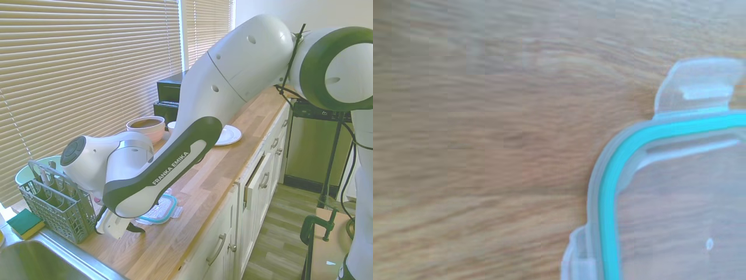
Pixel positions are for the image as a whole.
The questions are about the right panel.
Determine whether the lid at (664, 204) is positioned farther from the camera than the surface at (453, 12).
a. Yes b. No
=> a
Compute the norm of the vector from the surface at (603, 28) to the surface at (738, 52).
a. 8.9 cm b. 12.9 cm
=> a
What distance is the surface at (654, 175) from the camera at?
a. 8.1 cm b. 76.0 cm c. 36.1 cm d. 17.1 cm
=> d
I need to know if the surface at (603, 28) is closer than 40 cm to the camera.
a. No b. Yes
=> b
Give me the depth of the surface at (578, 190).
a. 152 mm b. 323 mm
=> a
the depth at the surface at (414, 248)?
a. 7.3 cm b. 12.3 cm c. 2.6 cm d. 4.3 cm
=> b
